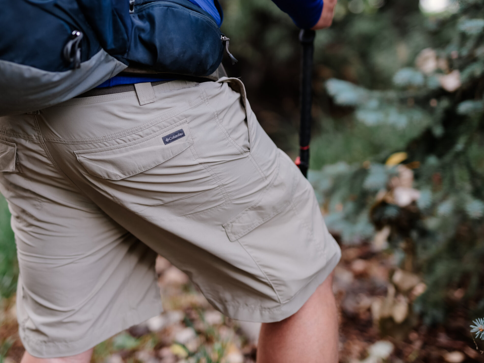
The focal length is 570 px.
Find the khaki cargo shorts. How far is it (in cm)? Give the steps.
Location: (153, 208)
Edges: (9, 208), (319, 214)
Size in the image = sqrt((319 - 9)^2 + (214 - 208)^2) = 310 px
Actual size ≈ 47.0 cm
Depth = focal length * actual size / size in the image = 570 * 47.0 / 310 = 86.4 cm
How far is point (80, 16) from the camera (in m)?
0.69
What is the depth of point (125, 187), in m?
0.82
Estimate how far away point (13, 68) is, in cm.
66.9
